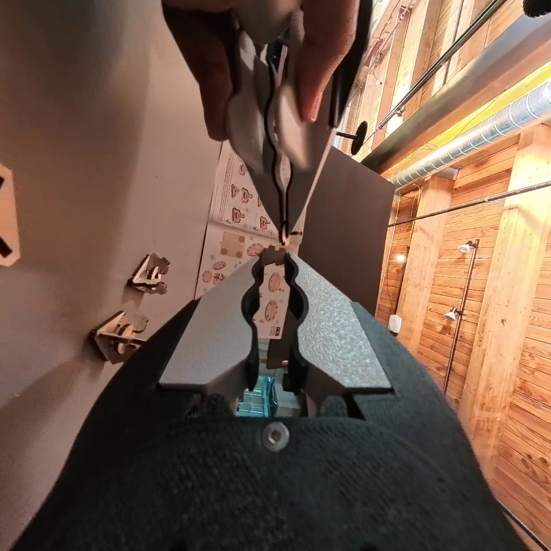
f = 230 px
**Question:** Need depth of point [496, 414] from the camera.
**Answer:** approximately 2228mm

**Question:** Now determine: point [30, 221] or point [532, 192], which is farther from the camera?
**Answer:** point [532, 192]

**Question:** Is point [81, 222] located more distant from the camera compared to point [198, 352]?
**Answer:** yep

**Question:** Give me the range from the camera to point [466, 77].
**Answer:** approximately 2380mm

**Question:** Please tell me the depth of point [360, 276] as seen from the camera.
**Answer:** approximately 554mm

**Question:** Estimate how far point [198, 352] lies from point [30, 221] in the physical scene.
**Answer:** approximately 73mm

